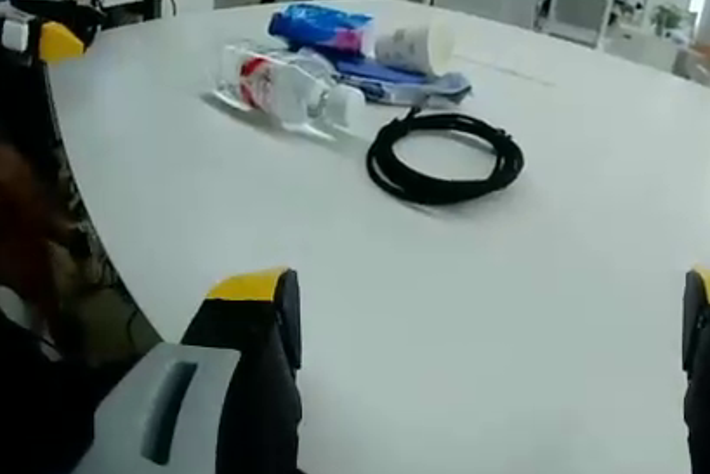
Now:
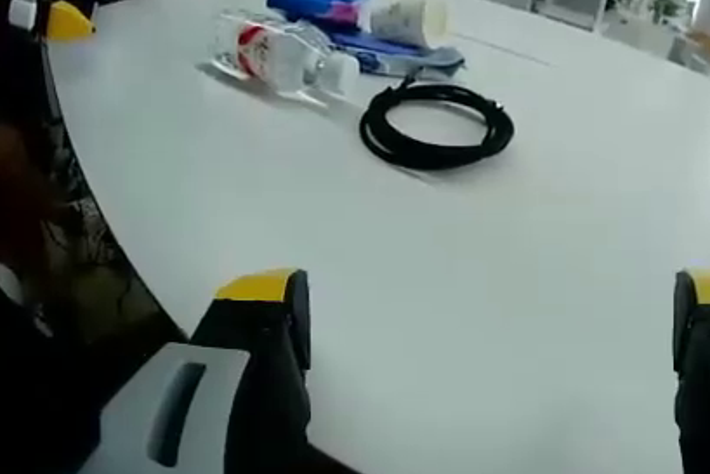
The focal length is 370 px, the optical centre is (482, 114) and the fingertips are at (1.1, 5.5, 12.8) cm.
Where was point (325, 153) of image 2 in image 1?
[329, 186]
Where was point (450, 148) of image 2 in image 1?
[459, 182]
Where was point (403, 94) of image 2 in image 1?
[410, 124]
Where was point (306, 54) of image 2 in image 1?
[310, 86]
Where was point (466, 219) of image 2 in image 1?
[476, 254]
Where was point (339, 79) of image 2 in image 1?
[344, 111]
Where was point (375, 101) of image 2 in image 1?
[382, 133]
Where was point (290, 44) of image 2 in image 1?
[293, 76]
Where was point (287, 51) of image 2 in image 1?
[290, 83]
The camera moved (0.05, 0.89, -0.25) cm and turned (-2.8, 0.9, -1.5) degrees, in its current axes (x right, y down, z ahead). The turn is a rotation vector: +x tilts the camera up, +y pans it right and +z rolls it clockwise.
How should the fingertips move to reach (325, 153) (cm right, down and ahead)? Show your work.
In image 1: (329, 186)
Lens distortion: too large to triangulate
Estimated depth ≈ 23.5 cm
Right of the camera ≈ -10.7 cm
Down from the camera ≈ 2.7 cm
Offset = (right, down, depth) - fingertips = (-10.7, 2.7, 23.5) - (1.1, 5.5, 12.8) = (-11.8, -2.8, 10.7) cm
Is that point where the fingertips would close? no
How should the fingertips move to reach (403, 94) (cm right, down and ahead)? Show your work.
In image 1: (410, 124)
Lens distortion: small
Without the rotation = (410, 124) rotated by (2.8, -0.9, 1.5) degrees = (404, 104)
Shift in y = 104 - 94 = 10 px
Pixels from centre = 104 - 114 = -10 px
Depth = (focal length × move down - pixels from centre × move ahead) / shift = (370 × 0.89 - (-10) × (-0.25)) / 10 = (329.3 - 2.5) / 10 = 326.8 / 10 = 32.7 cm
Right of the camera = (x - centre x) × depth / focal length = (403 - 482) × 32.7 / 370 = -7.0 cm
Down from the camera = (y - centre y) × depth / focal length = (94 - 114) × 32.7 / 370 = -1.8 cm
Offset = (right, down, depth) - fingertips = (-7.0, -1.8, 32.7) - (1.1, 5.5, 12.8) = (-8.1, -7.3, 19.9) cm
Is that point where the fingertips would close? no
